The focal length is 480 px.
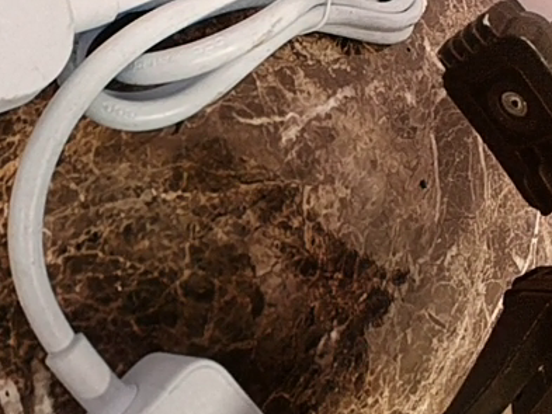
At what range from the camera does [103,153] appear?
117mm

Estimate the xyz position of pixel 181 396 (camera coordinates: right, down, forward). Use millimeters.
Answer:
(-19, 39, 92)

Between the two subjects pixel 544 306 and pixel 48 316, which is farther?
pixel 544 306

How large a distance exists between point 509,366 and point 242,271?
0.080m

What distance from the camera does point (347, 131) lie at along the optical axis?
17.8 cm

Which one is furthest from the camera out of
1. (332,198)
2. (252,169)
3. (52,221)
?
(332,198)

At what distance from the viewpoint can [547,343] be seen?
0.391 feet

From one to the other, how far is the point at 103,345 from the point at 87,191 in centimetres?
3.9

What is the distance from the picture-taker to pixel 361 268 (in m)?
0.171

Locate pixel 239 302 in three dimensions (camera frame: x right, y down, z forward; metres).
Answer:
(-0.010, 0.027, 0.136)

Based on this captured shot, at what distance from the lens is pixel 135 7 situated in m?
0.106

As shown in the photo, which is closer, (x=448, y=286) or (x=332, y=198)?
(x=332, y=198)

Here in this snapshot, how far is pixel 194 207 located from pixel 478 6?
268 mm

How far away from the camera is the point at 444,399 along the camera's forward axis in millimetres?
198

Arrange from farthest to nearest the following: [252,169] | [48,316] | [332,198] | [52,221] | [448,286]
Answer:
[448,286] > [332,198] > [252,169] > [52,221] > [48,316]

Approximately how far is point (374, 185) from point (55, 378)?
0.131 metres

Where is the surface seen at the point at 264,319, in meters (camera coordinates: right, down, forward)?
(-0.003, 0.033, 0.141)

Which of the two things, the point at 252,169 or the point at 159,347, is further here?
the point at 252,169

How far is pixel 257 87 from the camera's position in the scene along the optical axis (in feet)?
0.504

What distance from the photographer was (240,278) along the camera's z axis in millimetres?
138

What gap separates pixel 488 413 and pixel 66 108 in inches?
4.85

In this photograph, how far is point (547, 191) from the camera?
0.118m

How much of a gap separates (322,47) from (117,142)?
9.5 cm
